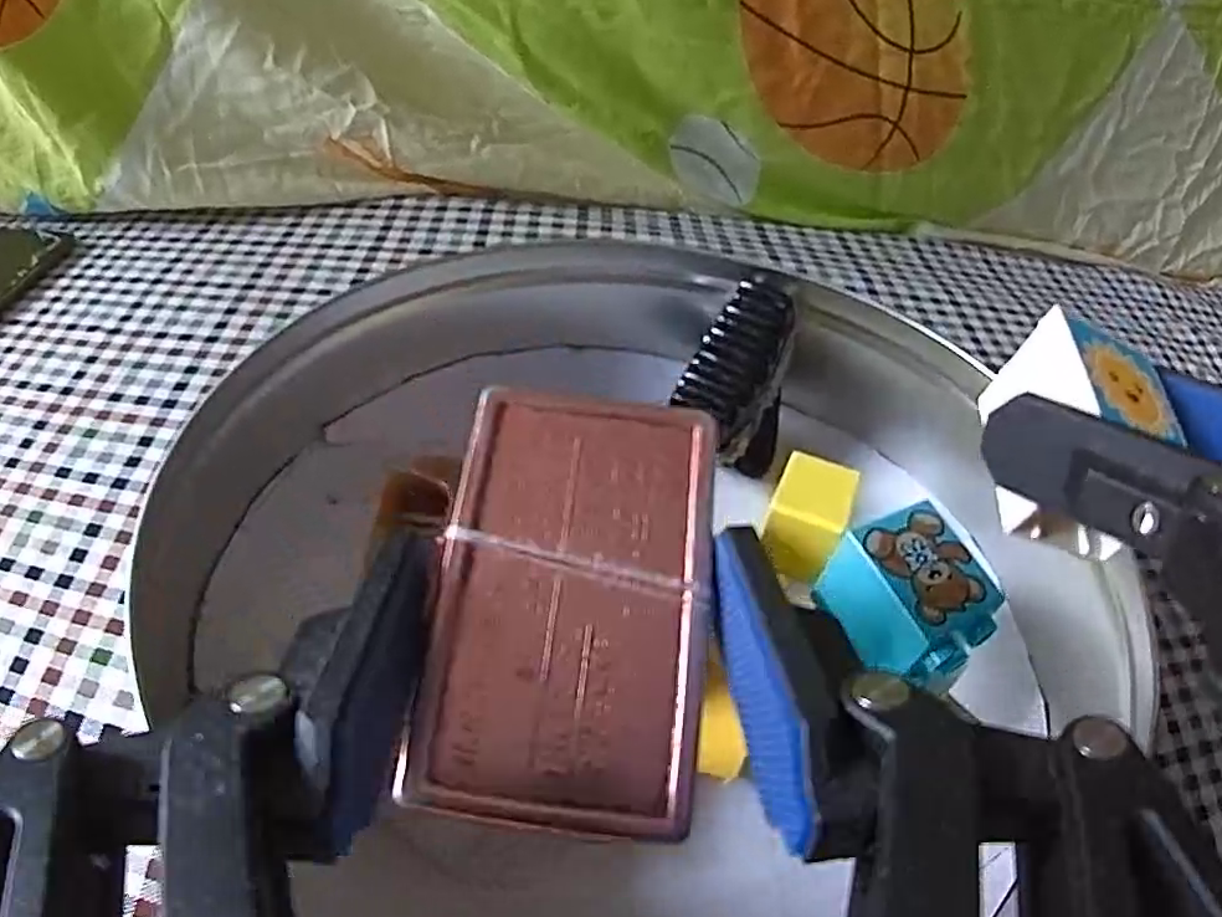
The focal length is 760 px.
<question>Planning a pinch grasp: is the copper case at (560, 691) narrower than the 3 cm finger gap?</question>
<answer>nope</answer>
